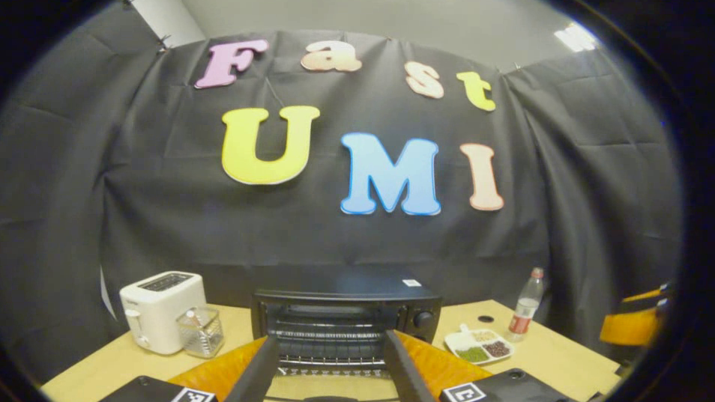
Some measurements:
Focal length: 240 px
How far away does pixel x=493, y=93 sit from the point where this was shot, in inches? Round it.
42in
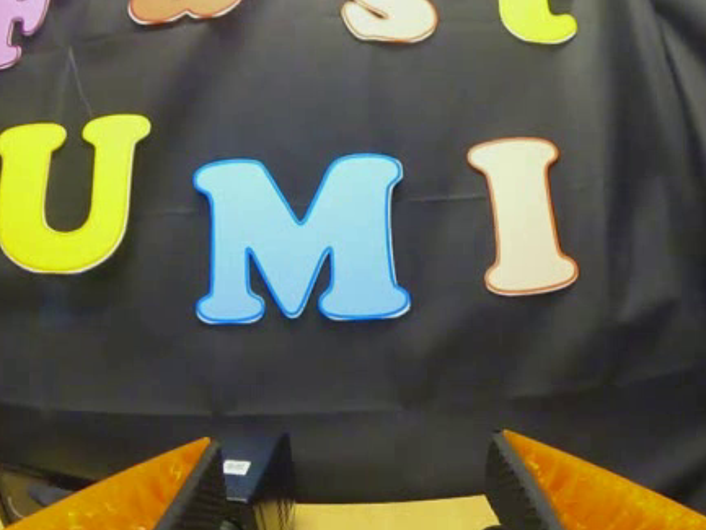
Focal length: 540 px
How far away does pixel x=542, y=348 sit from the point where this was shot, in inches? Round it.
32in
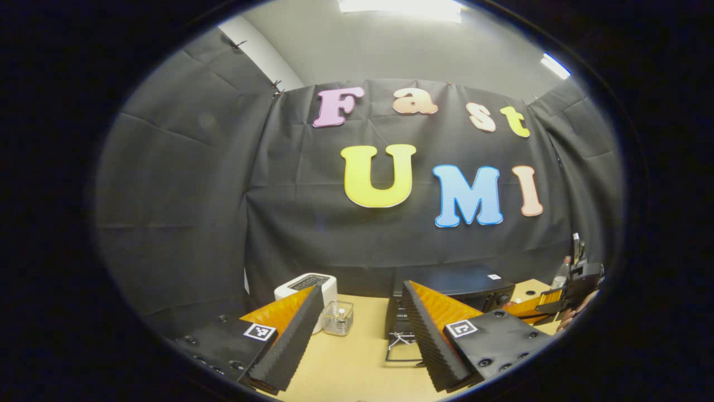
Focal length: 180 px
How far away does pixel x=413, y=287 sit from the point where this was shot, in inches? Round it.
5in
